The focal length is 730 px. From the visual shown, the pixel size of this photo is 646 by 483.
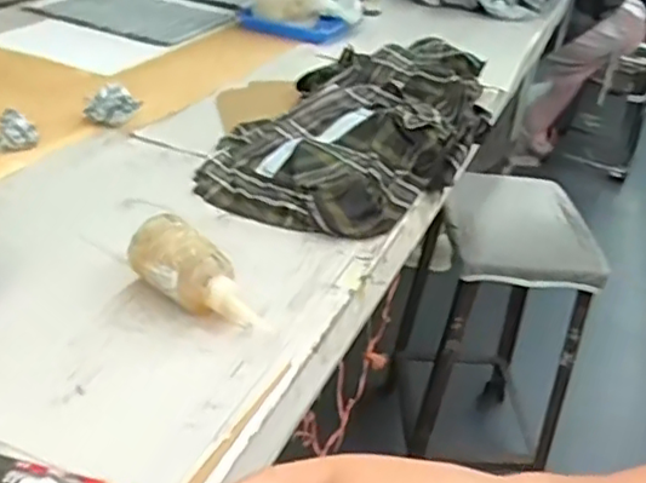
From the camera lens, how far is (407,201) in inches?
33.05

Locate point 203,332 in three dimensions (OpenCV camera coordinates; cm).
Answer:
(-10.5, 7.9, 63.4)

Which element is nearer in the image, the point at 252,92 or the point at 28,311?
the point at 28,311

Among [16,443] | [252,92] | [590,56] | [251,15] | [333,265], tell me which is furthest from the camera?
[590,56]

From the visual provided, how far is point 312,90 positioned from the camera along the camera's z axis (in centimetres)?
110.6

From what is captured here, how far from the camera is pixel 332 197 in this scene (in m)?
0.788

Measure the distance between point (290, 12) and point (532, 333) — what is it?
740mm

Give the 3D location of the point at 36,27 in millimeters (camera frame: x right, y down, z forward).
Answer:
(-536, -402, 1365)

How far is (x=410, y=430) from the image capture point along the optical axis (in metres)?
1.391

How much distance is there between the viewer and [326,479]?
20.1 cm

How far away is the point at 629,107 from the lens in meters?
2.290

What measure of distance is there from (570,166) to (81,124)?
1864mm

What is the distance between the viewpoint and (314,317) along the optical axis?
671 millimetres

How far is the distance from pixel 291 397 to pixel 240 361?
0.052 m

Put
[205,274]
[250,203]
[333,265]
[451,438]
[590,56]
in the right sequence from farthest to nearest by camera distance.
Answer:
1. [590,56]
2. [451,438]
3. [250,203]
4. [333,265]
5. [205,274]

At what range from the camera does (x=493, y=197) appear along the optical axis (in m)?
1.310

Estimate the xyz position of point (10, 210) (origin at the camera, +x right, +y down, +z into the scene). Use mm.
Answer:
(-323, -33, 753)

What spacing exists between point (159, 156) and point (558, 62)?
1617 millimetres

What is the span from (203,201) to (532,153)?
5.663ft

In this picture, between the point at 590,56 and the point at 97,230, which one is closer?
the point at 97,230

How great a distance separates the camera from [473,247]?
3.551 feet

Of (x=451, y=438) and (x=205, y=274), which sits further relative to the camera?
(x=451, y=438)

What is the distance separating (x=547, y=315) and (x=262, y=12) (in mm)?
770
